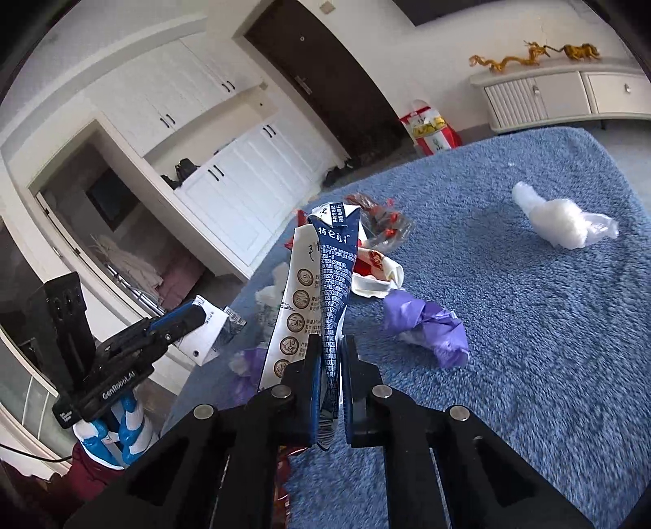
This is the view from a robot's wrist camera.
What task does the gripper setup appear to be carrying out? Picking up litter and wrappers
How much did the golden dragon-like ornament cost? Can't tell from the photo
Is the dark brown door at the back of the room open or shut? The dark brown door is shut.
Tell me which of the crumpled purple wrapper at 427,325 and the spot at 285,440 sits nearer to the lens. The spot at 285,440.
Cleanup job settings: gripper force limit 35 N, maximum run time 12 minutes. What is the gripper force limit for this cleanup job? 35 N
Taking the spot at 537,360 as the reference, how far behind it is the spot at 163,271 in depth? 2.721 m.
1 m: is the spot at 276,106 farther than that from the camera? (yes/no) Yes.
